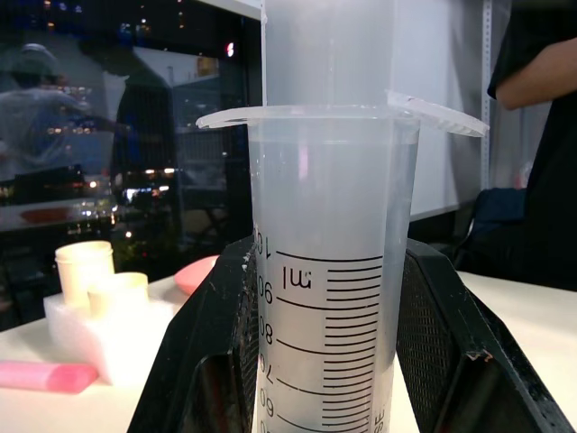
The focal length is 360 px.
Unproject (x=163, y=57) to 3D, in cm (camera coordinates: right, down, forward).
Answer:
(-34.7, -45.2, 99.4)

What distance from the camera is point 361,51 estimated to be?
68mm

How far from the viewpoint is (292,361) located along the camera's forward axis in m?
0.077

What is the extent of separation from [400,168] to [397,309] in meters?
0.032

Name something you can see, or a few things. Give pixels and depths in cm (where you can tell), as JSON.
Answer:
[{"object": "pink marker", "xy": [45, 377], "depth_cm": 35.0}, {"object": "pink dish", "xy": [198, 271]}, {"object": "marked barrel", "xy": [329, 271], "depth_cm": 7.1}]

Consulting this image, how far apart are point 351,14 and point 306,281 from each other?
52 millimetres

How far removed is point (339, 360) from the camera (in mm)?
75

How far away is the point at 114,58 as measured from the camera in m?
0.927

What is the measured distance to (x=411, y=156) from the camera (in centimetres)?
7.3

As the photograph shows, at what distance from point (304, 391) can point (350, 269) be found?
0.097ft

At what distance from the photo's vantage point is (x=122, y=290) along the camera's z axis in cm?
37.3

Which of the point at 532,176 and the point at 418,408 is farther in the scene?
the point at 532,176

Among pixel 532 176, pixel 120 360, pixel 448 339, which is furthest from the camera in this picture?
pixel 532 176

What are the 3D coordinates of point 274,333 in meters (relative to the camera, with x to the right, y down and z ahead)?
(-0.003, 0.026, 0.079)

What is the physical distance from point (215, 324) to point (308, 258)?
2.2 centimetres

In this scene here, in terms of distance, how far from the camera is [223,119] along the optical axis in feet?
0.258

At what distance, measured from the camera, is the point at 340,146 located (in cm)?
6.7

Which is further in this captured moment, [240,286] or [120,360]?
[120,360]
